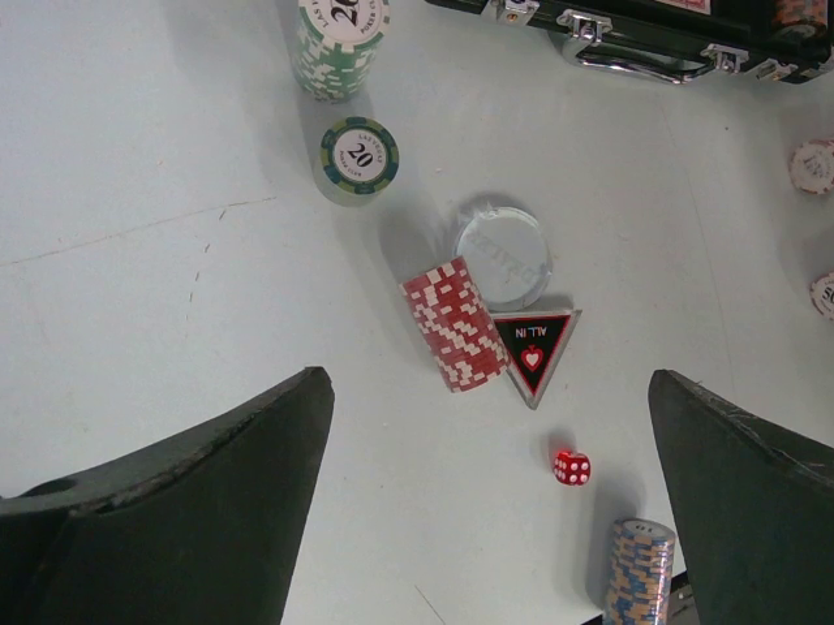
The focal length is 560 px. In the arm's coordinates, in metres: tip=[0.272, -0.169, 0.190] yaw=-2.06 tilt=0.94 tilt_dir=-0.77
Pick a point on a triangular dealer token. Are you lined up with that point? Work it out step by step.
Triangular dealer token: at (533, 332)
Going straight down, the gripper lands at: (377, 346)
Offset right in the picture: about 0.095 m
Offset up in the picture: about 0.006 m
Picture right, in the arm's axes = (cos(yaw), sin(yaw)) = (cos(-2.06), sin(-2.06)) = (-0.470, -0.883)
Picture up, in the arm's axes = (-sin(yaw), cos(yaw)) = (0.883, -0.470)
Move = offset right * picture right + offset up * picture up = 0.095 * (-0.470, -0.883) + 0.006 * (0.883, -0.470) = (-0.039, -0.087) m
Target = tip + move = (0.272, -0.169) + (-0.039, -0.087) = (0.233, -0.256) m
Length of the move = sqrt((-0.039)^2 + (-0.087)^2) = 0.095 m
Lined up (within 0.02 m)? 0.095 >= 0.02, so no
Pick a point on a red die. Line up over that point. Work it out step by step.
Red die: at (572, 462)
Going straight down, the gripper lands at: (377, 346)
Offset right in the picture: about 0.120 m
Offset up in the picture: about -0.076 m
Picture right, in the arm's axes = (cos(yaw), sin(yaw)) = (cos(-2.06), sin(-2.06)) = (-0.470, -0.883)
Picture up, in the arm's axes = (-sin(yaw), cos(yaw)) = (0.883, -0.470)
Move = offset right * picture right + offset up * picture up = 0.120 * (-0.470, -0.883) + (-0.076) * (0.883, -0.470) = (-0.124, -0.070) m
Target = tip + move = (0.272, -0.169) + (-0.124, -0.070) = (0.148, -0.239) m
Length of the move = sqrt((-0.124)^2 + (-0.070)^2) = 0.142 m
Lined up already (within 0.02 m)? 0.142 >= 0.02, so no
